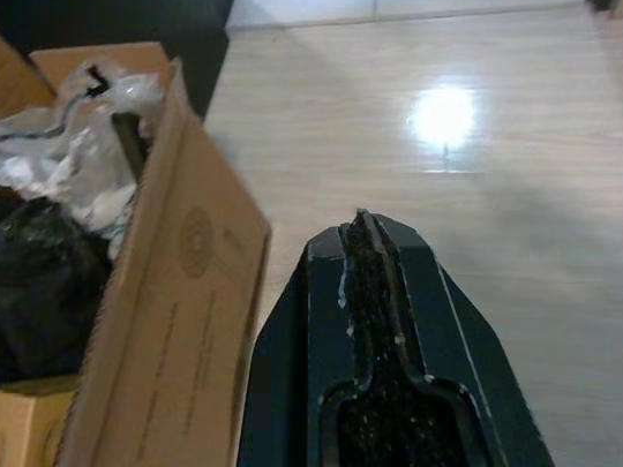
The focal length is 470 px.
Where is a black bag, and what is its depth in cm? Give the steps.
Location: (36, 281)
Opposite edges: (15, 357), (62, 211)
Size in the image = √((62 − 15)² + (357 − 211)²) = 153 px
True size ≈ 13.9 cm
Distance = focal length × true size ÷ size in the image = 470 × 13.9 ÷ 153 = 42.7 cm
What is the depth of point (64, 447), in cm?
31.0
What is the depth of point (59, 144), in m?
0.434
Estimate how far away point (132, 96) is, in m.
0.413
